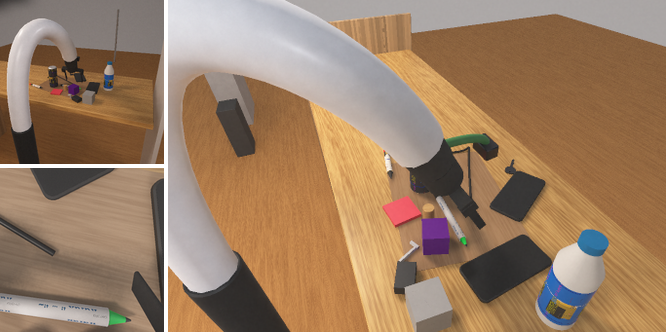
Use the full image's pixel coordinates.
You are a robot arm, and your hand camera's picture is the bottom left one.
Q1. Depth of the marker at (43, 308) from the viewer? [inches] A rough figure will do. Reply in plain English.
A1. Approximately 6in.

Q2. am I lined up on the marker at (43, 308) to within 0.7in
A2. No

